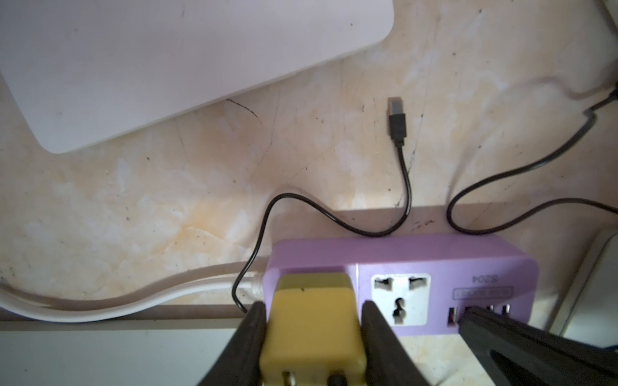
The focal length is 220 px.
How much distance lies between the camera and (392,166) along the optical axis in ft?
0.46

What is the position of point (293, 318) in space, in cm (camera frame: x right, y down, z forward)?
(-0.8, 5.1, 9.4)

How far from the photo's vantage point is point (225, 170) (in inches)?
5.64

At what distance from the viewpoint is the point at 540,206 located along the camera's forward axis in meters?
0.14

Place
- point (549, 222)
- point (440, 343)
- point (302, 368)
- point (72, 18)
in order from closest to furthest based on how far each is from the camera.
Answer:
point (302, 368) < point (72, 18) < point (549, 222) < point (440, 343)

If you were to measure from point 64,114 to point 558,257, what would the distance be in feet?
1.07

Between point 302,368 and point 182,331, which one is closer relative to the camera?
point 302,368

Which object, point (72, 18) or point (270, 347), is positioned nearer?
point (270, 347)

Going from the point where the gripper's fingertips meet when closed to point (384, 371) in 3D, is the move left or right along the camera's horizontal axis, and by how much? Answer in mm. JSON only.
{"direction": "right", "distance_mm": 22}

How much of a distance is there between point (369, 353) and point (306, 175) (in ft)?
0.31

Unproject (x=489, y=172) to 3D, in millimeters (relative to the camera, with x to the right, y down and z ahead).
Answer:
(115, -11, 139)

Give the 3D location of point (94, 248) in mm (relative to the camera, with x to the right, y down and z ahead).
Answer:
(-160, 39, 159)

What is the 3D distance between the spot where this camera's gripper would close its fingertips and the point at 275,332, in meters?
0.02

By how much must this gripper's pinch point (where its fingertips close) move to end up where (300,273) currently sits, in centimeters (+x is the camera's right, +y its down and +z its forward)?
(-0.6, -0.6, 3.0)

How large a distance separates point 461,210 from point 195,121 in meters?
0.18

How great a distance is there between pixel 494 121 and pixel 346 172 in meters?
0.09

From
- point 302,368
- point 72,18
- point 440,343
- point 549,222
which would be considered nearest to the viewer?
point 302,368

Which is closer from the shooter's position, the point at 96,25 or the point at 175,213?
the point at 96,25

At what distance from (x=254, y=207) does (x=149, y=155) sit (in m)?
0.07

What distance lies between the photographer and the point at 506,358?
11.4 centimetres

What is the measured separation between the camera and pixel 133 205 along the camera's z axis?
0.494 feet

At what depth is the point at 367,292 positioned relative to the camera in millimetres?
127

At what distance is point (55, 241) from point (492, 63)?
31.2cm

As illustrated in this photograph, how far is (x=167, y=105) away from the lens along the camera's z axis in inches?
4.77

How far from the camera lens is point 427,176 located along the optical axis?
0.14 metres

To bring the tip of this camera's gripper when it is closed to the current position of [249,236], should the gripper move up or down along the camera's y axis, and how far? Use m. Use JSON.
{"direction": "up", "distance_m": 0.020}

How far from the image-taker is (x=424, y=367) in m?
0.18
